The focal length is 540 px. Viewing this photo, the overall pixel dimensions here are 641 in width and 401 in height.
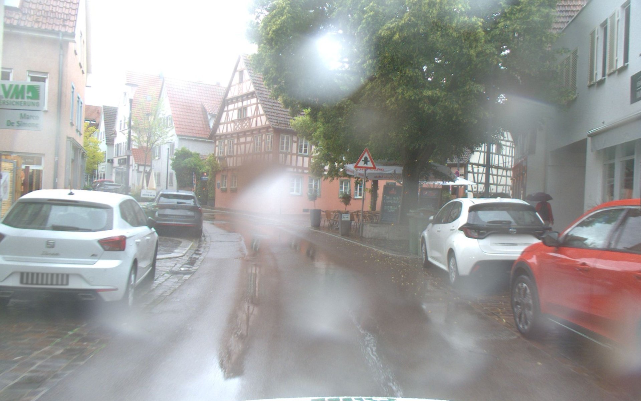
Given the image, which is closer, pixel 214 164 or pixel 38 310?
pixel 38 310

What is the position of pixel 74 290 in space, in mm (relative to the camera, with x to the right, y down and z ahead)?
(-2862, 1016, 6141)

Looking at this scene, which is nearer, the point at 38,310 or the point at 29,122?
the point at 38,310

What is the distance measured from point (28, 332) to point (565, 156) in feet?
57.1

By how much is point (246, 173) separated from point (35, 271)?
32.7 metres

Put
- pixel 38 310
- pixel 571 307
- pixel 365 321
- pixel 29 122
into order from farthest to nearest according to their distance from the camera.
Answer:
pixel 365 321 → pixel 29 122 → pixel 38 310 → pixel 571 307

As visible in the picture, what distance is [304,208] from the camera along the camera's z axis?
121ft

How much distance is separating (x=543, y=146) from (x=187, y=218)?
12821 mm

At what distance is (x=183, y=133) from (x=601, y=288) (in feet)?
155

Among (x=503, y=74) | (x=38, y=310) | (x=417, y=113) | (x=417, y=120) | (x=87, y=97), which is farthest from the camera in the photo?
(x=87, y=97)

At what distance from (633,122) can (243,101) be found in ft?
99.2

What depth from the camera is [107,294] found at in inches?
247

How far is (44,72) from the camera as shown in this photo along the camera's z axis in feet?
62.7

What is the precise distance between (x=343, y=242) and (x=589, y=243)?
1189 cm

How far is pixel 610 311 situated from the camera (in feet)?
14.5

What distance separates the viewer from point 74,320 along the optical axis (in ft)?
20.1

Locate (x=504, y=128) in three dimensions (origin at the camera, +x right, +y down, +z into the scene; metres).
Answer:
(5.16, -1.89, 15.55)

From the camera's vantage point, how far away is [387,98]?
48.3 feet

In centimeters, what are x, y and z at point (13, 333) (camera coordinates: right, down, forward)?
(-339, 141, 586)

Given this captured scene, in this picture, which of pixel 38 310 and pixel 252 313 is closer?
pixel 38 310

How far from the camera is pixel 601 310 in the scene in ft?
15.0

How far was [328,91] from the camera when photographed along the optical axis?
1940 centimetres

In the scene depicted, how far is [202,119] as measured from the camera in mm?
50839
